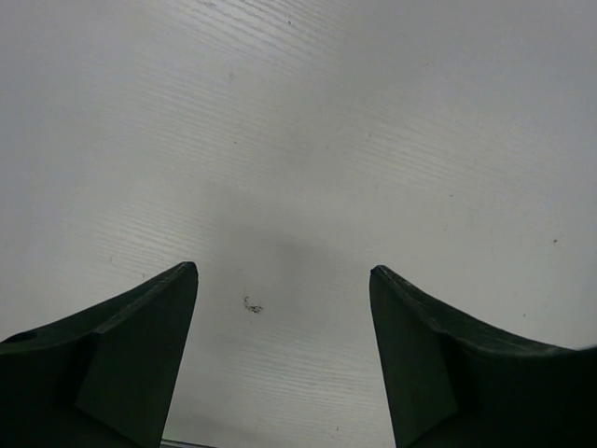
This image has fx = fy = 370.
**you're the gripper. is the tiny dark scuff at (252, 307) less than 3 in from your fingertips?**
Nope

